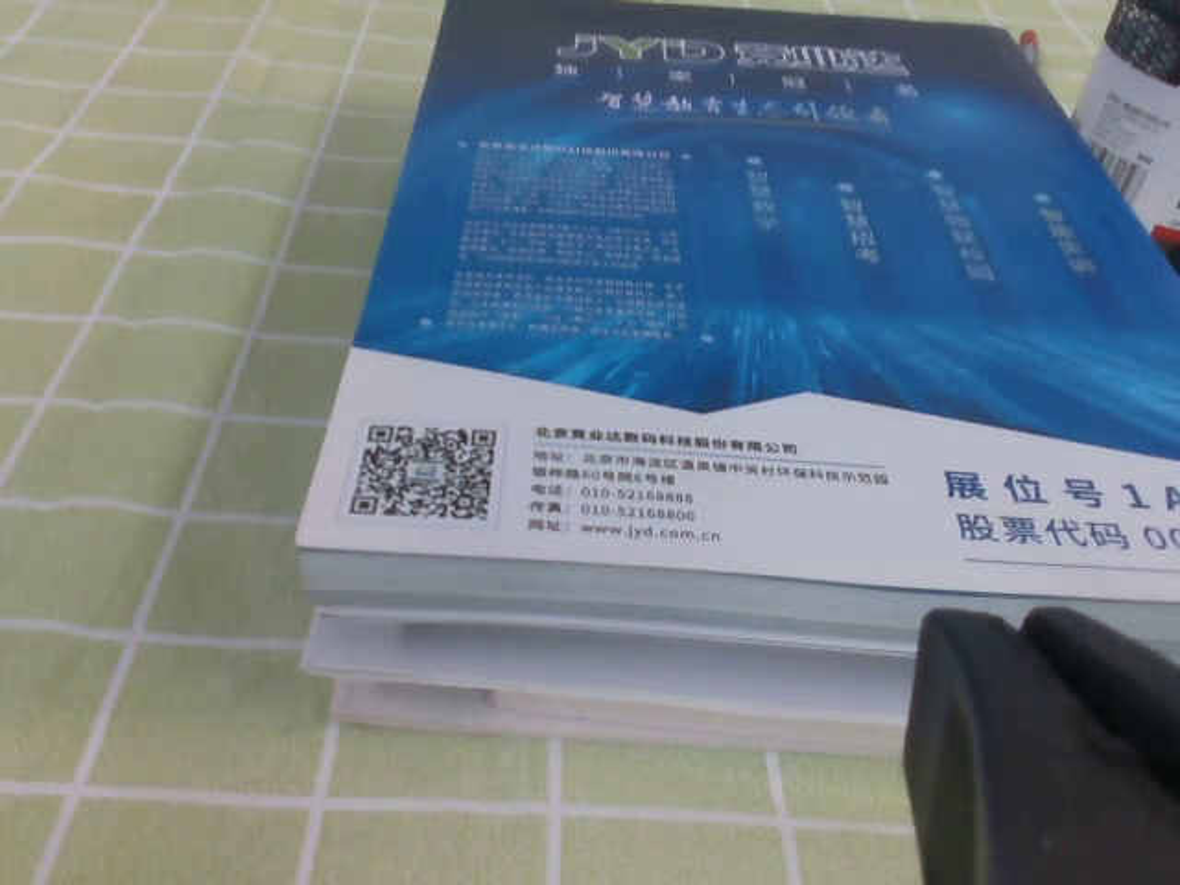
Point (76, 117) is 0 centimetres above the table.
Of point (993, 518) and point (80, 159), point (80, 159) is lower.
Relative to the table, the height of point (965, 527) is 6 centimetres.
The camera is 21 centimetres above the table.
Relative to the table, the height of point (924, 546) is 6 centimetres.
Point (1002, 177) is 6 centimetres above the table.
